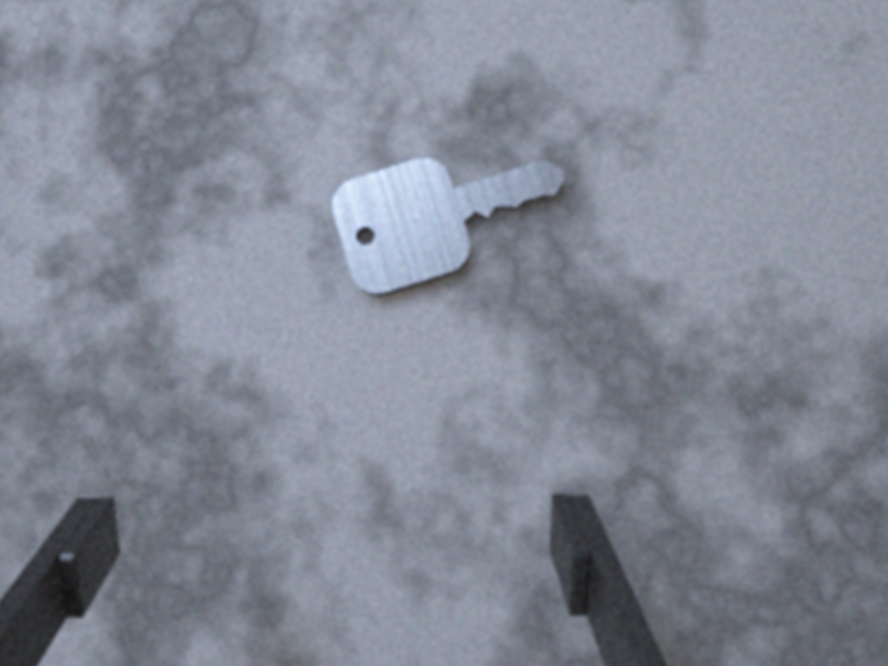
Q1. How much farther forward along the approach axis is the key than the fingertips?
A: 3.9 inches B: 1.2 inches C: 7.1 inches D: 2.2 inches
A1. D

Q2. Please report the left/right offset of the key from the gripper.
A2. right 0.6 inches

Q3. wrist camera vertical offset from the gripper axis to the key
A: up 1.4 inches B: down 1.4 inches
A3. A

